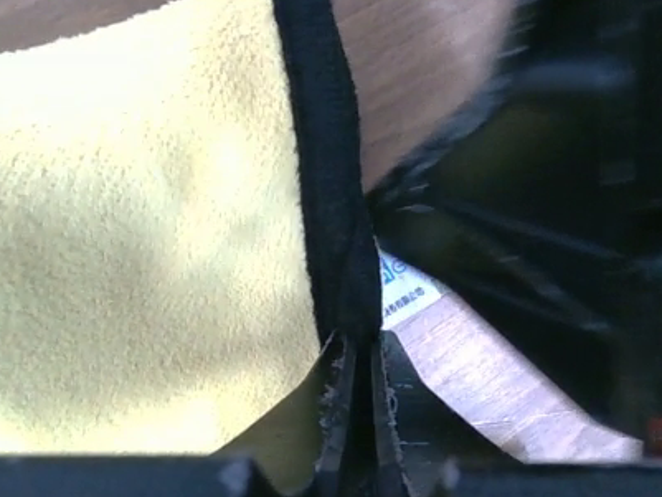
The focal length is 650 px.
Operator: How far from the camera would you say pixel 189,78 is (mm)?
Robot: 152 millimetres.
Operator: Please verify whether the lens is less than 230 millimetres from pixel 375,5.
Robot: Yes.
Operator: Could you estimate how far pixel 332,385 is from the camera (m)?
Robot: 0.106 metres.
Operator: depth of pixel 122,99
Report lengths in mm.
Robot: 150 millimetres.
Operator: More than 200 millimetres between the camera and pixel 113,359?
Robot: No.
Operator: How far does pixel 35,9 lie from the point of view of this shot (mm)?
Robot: 151 millimetres.
